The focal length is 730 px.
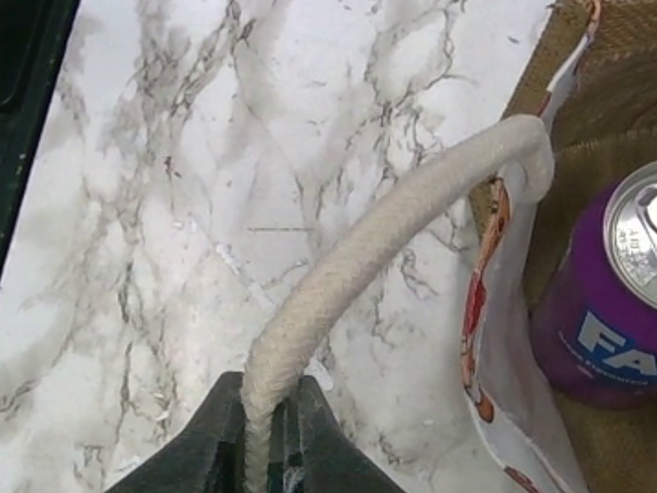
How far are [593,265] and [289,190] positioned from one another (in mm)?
171

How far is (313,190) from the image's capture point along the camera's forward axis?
0.363 m

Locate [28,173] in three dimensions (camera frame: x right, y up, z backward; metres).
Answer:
(-0.159, 0.038, -0.380)

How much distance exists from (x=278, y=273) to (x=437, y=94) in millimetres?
123

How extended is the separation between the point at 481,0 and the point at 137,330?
0.813ft

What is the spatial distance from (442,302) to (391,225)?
21.0 centimetres

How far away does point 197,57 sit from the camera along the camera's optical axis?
39.7 cm

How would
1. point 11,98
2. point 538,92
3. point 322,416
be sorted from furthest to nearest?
1. point 11,98
2. point 538,92
3. point 322,416

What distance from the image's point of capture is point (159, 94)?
390mm

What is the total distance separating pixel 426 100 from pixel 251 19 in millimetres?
108

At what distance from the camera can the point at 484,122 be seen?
370mm

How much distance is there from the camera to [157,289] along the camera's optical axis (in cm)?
35.0

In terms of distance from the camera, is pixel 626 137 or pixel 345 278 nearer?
pixel 345 278

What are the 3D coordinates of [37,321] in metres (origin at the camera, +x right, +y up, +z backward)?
(-0.143, -0.037, -0.349)

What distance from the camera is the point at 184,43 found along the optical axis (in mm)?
401

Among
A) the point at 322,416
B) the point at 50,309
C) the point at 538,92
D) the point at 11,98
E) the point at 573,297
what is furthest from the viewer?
the point at 11,98

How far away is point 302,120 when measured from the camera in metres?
0.378

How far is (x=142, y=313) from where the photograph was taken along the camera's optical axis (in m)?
0.347

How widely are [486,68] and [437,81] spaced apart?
2.6cm

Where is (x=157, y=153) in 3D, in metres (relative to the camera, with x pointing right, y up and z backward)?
(-0.089, 0.048, -0.378)

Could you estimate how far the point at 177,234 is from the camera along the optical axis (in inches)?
14.19

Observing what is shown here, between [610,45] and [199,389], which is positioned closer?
[610,45]
